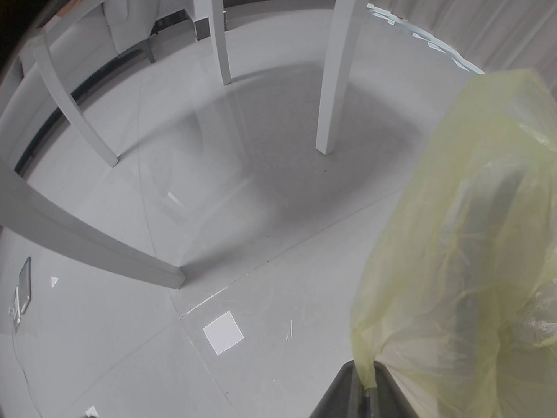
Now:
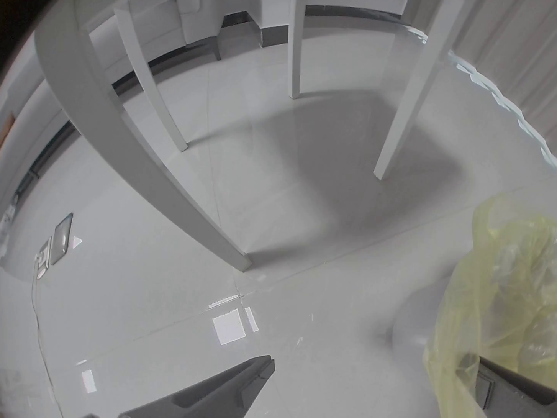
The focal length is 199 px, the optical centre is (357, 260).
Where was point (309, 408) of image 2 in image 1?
out of view
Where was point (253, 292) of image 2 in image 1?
[192, 310]
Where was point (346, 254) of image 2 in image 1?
[291, 248]
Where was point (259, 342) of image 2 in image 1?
[208, 365]
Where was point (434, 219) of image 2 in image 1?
[396, 191]
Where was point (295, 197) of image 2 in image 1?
[227, 191]
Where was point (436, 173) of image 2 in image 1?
[393, 140]
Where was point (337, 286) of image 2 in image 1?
[285, 288]
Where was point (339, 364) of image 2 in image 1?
[301, 378]
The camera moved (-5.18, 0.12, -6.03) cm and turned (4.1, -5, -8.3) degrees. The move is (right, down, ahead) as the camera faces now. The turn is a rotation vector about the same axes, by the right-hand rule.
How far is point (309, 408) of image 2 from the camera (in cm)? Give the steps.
In image 1: out of view, so can't triangulate
Estimated depth ≈ 26.8 cm
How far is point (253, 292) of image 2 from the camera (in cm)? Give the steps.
In image 1: (192, 310)
Lens distortion: too large to triangulate
Estimated depth ≈ 30.6 cm
